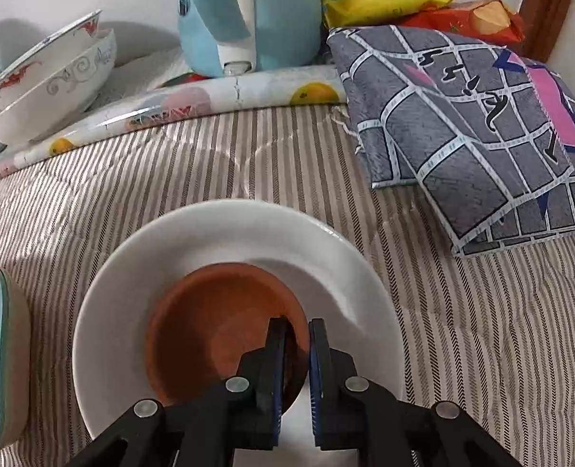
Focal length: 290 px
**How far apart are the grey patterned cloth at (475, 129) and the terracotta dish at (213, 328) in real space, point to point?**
approximately 19.9 centimetres

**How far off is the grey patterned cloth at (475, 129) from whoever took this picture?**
approximately 16.0 centimetres

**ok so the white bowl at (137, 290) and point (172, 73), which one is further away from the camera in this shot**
point (172, 73)

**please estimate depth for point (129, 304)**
approximately 10.7 centimetres

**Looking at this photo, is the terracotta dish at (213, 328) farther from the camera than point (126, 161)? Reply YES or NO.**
NO

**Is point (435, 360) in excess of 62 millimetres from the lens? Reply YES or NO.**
YES

